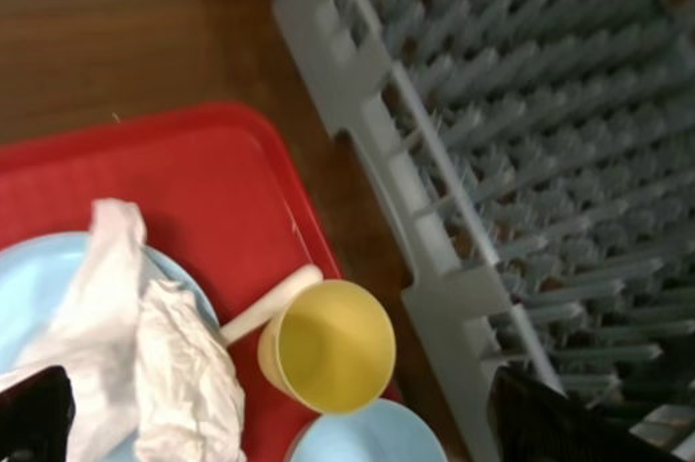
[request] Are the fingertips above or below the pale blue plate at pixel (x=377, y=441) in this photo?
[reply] above
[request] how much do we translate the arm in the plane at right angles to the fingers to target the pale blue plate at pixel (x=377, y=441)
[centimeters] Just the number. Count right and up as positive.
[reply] (+6.9, -20.3)
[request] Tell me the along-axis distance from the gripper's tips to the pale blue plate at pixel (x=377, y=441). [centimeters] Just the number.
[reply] 14.8
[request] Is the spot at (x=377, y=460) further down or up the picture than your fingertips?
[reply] down
